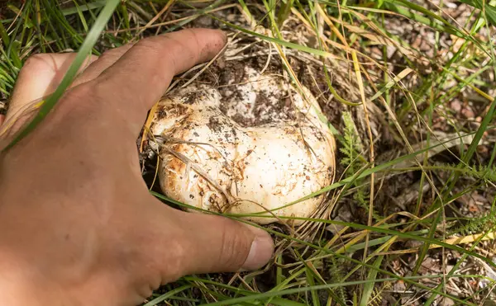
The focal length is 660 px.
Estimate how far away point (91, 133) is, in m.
0.277
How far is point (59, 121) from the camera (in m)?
0.281
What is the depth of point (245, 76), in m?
0.357
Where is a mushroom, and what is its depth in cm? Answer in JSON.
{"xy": [243, 151], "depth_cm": 32.1}
